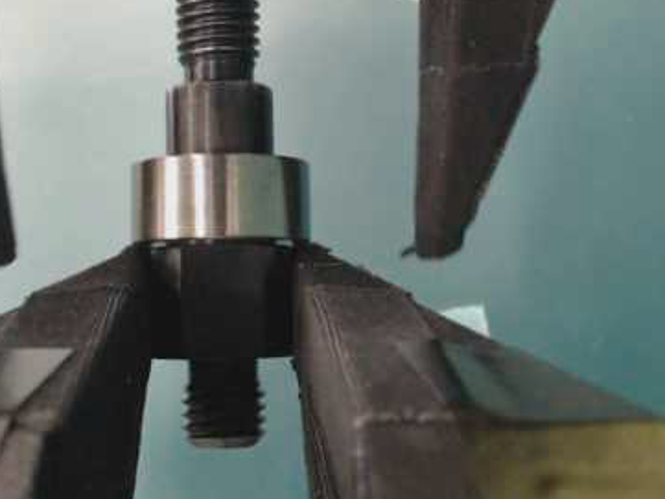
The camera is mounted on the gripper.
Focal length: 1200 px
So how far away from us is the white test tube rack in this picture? Not in this picture
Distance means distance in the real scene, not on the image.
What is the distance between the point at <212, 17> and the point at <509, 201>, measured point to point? 10.3 centimeters
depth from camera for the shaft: 16.0 centimeters
